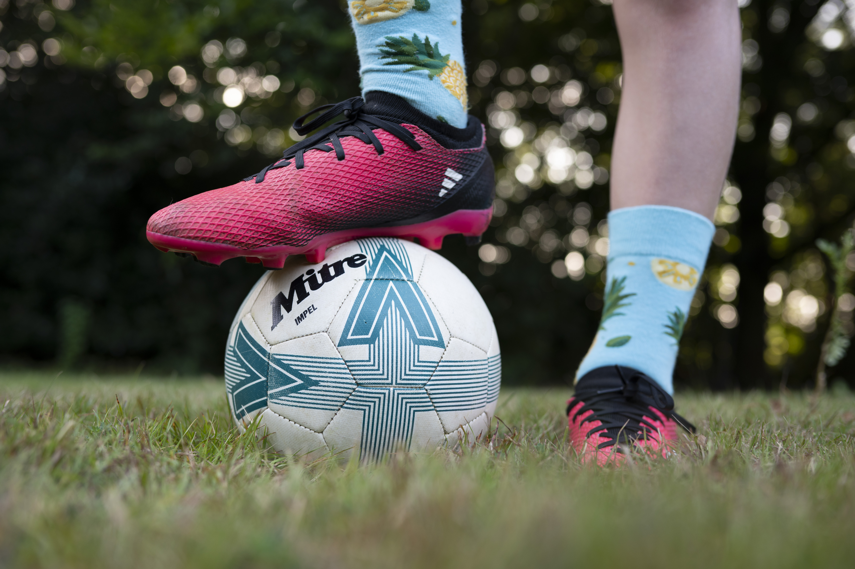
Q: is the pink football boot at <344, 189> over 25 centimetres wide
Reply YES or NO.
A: NO
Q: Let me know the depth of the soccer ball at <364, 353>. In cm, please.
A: 61.0 centimetres
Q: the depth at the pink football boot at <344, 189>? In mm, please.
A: 638 millimetres
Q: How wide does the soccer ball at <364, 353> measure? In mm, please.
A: 208 millimetres
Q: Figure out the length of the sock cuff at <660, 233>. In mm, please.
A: 87 millimetres
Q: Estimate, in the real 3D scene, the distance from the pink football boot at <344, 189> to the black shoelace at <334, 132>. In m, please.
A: 0.068 metres
